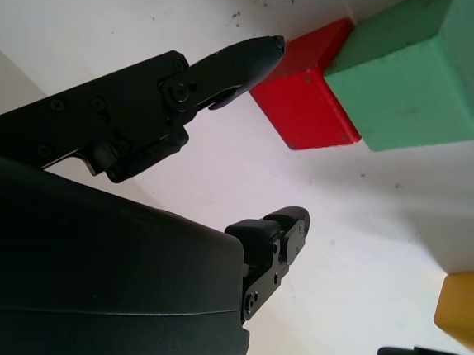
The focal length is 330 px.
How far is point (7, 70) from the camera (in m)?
0.553
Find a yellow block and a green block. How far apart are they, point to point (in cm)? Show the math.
Yellow block: at (454, 312), depth ≈ 25.1 cm
Green block: at (401, 74), depth ≈ 12.2 cm
Offset in the image plane ≈ 19.0 cm
Depth offset = 25.1 − 12.2 = 12.9 cm
Total distance = √(offset in the image plane² + depth offset²) = √(19.0² + 12.9²) = 23.0 cm
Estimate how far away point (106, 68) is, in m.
0.361
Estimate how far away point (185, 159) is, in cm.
41.3
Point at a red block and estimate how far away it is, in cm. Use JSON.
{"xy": [295, 97], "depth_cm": 16.6}
